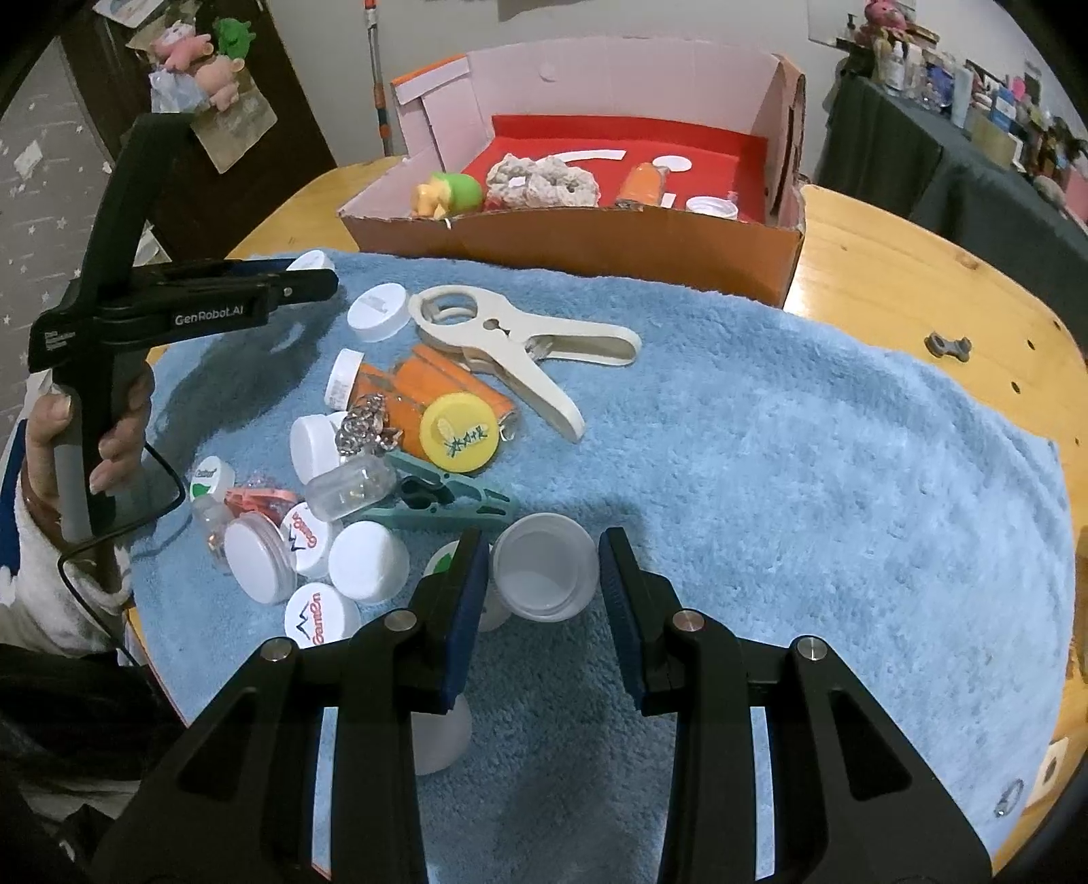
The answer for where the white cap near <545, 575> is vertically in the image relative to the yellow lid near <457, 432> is down.
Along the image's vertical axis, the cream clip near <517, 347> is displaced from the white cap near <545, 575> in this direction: up.
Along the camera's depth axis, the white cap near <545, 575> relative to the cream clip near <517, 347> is closer.
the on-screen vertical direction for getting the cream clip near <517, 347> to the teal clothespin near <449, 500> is down
